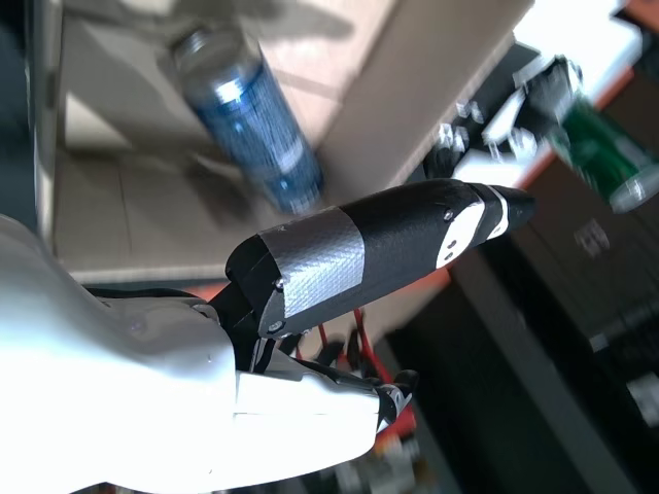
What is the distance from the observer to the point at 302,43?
0.253 metres

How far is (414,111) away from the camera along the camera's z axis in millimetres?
247

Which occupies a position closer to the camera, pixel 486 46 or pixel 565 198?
pixel 486 46

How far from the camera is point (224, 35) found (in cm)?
21.8

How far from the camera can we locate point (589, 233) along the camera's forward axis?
6.367 feet

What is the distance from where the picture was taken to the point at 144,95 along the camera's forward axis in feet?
0.792

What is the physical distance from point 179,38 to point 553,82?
0.786ft

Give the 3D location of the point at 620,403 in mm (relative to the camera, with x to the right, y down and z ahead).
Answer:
(325, 175, 452)

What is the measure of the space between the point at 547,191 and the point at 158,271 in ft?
7.345

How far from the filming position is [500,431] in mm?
2461

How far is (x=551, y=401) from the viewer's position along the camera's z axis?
7.075 ft

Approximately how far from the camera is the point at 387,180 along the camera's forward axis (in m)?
0.265

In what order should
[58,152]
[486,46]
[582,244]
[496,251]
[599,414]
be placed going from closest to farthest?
[486,46]
[58,152]
[599,414]
[496,251]
[582,244]

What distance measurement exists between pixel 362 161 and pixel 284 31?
95mm

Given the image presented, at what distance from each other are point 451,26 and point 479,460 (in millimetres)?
2962

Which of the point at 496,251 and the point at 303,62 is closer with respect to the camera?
the point at 303,62

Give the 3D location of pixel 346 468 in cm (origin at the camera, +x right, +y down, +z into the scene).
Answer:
(12.7, 200.3, 367.3)

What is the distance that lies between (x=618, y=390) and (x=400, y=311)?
260.1 cm

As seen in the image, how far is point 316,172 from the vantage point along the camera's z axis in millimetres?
299

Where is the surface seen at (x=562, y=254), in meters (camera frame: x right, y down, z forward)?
(1.175, 0.027, 2.056)

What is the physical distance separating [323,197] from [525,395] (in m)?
2.426

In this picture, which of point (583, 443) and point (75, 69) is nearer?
point (75, 69)

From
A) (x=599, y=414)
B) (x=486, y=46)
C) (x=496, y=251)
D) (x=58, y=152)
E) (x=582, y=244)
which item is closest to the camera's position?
(x=486, y=46)
